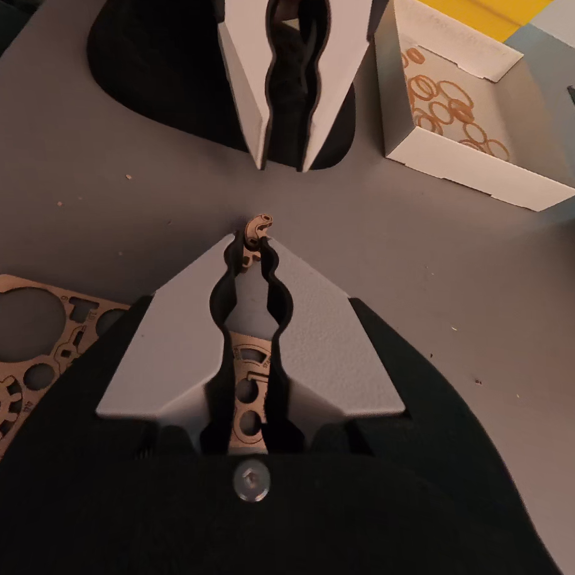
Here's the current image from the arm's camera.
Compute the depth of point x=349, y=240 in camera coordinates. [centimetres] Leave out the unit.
21.0
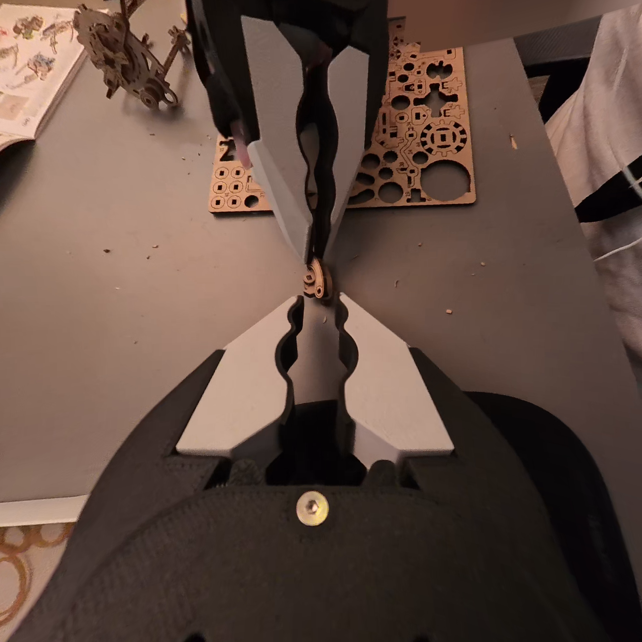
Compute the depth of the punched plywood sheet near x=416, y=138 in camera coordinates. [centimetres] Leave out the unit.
18.7
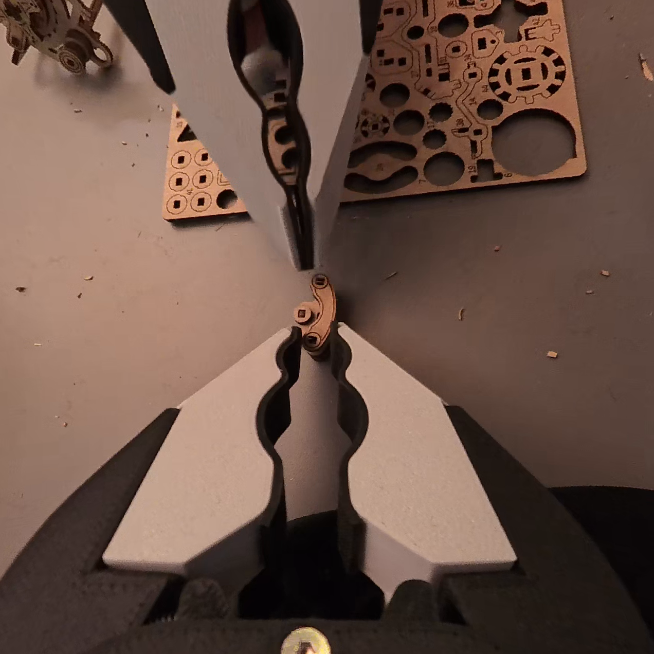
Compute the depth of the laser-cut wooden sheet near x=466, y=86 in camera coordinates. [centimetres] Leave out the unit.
19.4
